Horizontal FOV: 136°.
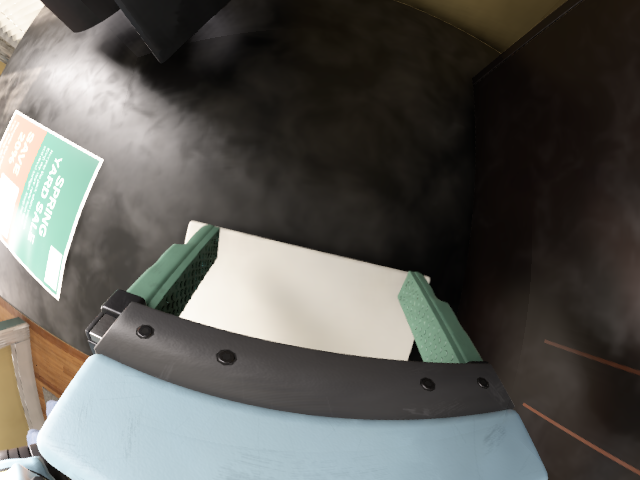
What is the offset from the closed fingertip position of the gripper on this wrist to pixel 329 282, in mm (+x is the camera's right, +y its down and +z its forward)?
(10, 16, 38)

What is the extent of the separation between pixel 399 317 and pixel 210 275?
14.4 centimetres

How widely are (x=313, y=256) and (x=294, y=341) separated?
64mm

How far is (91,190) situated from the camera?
0.184m

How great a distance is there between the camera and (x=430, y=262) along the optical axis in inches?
8.72

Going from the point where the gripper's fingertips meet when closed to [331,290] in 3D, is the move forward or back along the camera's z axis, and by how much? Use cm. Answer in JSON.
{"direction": "forward", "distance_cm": 3.8}

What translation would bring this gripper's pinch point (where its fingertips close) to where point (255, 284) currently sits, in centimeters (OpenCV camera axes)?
(-4.2, 1.7, 3.2)

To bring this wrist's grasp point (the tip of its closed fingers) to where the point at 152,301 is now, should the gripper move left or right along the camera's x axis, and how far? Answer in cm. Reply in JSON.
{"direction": "left", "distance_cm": 5.3}

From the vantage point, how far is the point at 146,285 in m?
0.082

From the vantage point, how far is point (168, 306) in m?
0.085

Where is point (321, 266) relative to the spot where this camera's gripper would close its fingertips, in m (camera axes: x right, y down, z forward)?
(0.004, 0.004, 0.038)

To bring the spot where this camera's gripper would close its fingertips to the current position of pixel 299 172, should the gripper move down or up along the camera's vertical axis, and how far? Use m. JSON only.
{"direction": "up", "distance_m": 0.068}

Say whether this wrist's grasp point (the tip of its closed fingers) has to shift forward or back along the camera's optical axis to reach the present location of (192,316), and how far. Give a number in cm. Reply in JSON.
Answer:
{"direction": "forward", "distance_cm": 2.5}

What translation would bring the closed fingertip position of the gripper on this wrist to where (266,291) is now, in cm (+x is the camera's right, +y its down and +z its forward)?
(-3.4, 2.2, 3.3)

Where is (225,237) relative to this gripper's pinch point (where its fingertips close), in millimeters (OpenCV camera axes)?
(-63, -16, 29)

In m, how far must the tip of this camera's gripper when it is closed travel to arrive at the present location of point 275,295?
0.050

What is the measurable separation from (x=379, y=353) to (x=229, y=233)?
144mm

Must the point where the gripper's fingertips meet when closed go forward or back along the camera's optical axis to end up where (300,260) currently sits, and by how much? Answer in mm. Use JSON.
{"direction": "forward", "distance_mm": 36}

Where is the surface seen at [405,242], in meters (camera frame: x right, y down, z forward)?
(0.072, 0.002, 0.219)

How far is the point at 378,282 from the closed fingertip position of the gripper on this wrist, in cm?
6.5
